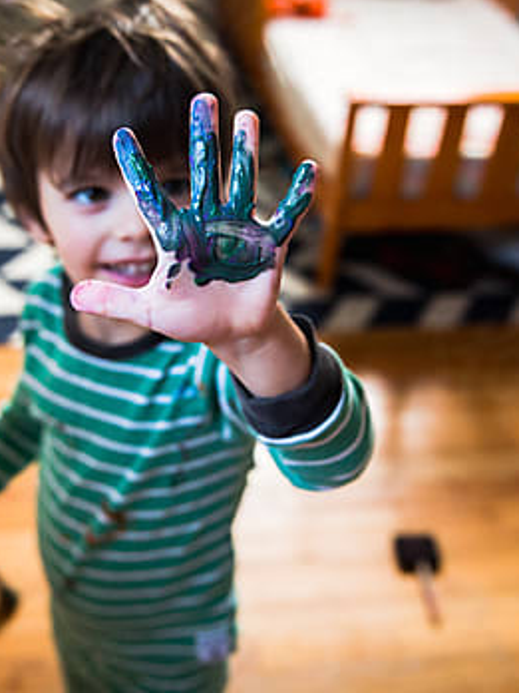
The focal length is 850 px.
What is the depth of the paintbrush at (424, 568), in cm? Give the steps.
Opposite edges: (431, 534), (431, 625)
True size across the view ≈ 16.5 cm
Size in the image = 625 - 534 = 91 px
Depth = focal length × true size / size in the image = 850 × 16.5 / 91 = 154.1 cm
